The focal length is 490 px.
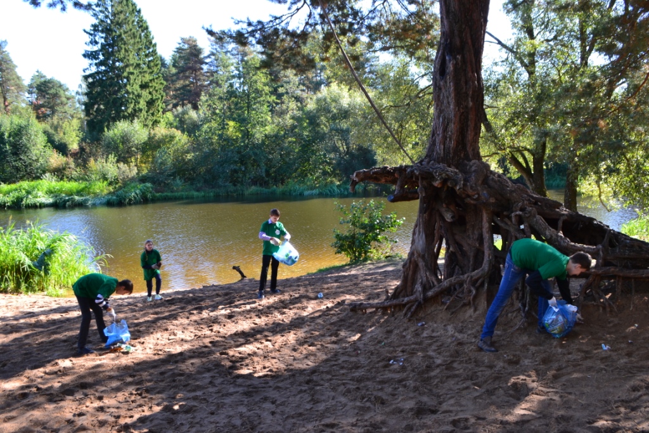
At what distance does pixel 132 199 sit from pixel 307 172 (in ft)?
47.2

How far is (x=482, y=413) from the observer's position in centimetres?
407

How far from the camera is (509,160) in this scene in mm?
14758

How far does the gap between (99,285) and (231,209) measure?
2535 cm

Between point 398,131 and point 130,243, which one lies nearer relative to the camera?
point 398,131

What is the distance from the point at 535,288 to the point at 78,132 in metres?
53.8

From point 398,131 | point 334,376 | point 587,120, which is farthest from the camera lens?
point 398,131

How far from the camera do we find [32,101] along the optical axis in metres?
64.6

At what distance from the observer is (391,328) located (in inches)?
245

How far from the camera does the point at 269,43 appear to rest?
376 inches

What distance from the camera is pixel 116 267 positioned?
16.1 meters

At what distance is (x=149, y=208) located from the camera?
32406mm

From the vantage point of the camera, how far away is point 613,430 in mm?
3604

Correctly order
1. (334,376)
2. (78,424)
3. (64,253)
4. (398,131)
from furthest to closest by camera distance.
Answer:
1. (398,131)
2. (64,253)
3. (334,376)
4. (78,424)

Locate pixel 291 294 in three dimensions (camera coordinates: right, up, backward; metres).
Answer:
(-0.58, -1.37, -8.64)

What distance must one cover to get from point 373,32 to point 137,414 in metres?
8.00

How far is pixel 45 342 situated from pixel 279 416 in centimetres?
381

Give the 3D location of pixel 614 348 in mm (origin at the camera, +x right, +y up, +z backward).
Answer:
(2844, -1293, -4832)

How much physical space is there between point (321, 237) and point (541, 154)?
978 cm

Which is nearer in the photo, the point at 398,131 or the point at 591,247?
the point at 591,247

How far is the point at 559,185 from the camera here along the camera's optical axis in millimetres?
37594

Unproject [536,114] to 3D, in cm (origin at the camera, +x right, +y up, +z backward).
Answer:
(518, 250, -1205)

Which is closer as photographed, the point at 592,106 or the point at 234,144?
the point at 592,106
